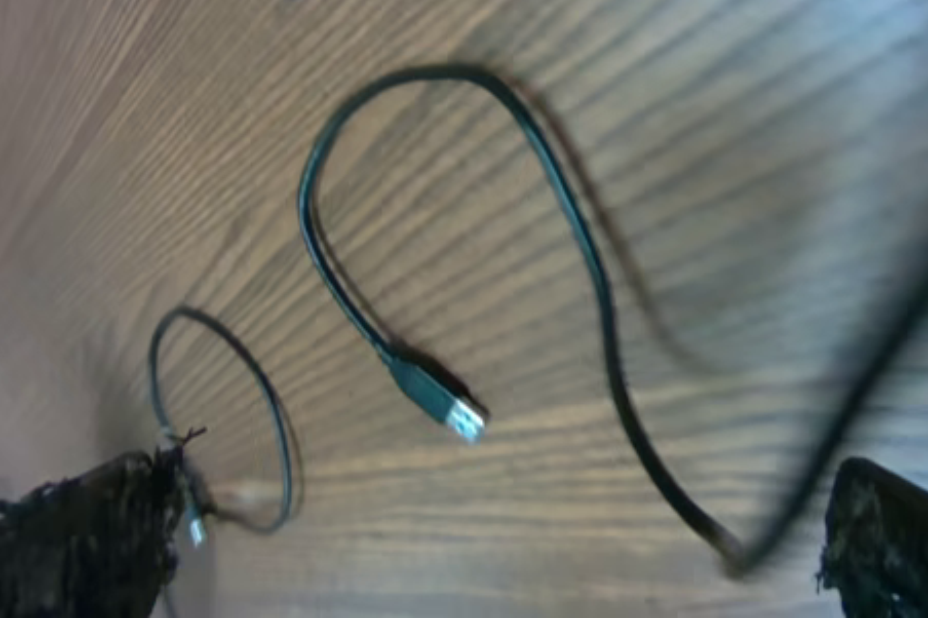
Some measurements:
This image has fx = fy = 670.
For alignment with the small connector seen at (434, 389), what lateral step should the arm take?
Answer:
0.028 meters to the left
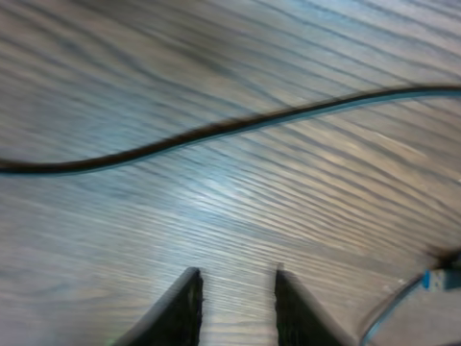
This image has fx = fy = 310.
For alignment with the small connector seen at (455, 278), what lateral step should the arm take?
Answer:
0.136 meters to the right
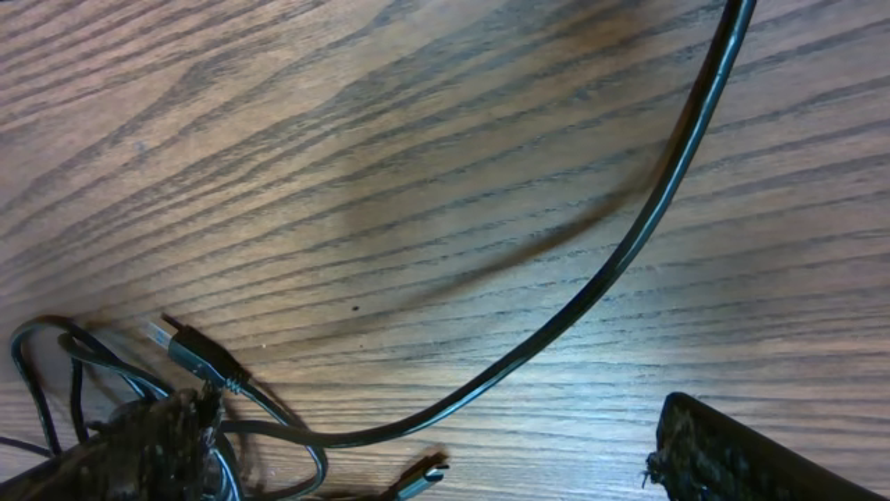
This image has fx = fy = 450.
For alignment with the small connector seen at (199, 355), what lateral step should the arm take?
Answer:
0.102 meters to the left
